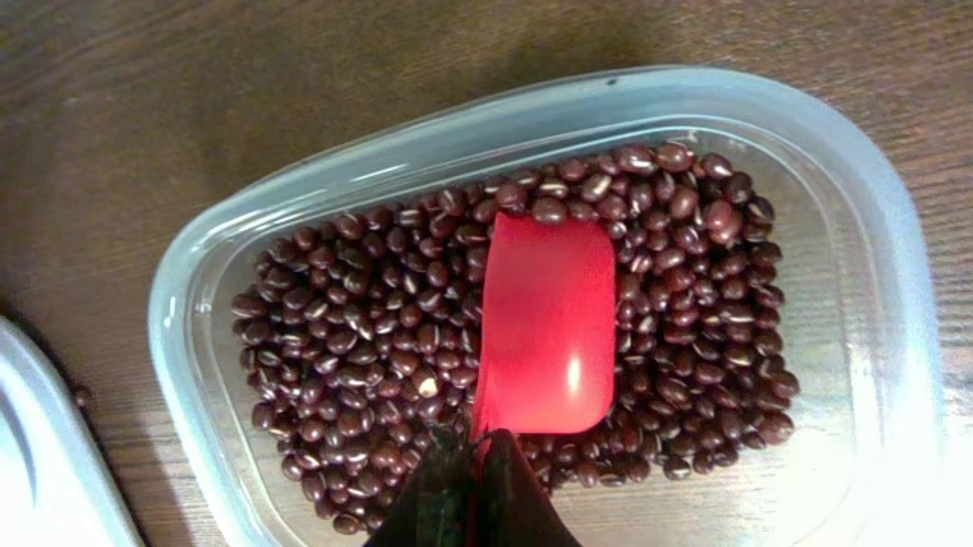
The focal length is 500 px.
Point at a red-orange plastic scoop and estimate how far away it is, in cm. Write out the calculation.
Location: (549, 286)
Edges: (482, 326), (612, 337)
Apparent size = sqrt((612 - 482)^2 + (337 - 326)^2) = 130 px
Physical size: about 3.2 cm
Distance = focal length * physical size / apparent size = 500 * 3.2 / 130 = 12.3 cm
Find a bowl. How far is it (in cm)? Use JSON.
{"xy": [826, 491], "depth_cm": 16.4}
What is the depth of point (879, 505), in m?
0.16
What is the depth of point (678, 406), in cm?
13.2
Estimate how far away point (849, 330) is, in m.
0.15
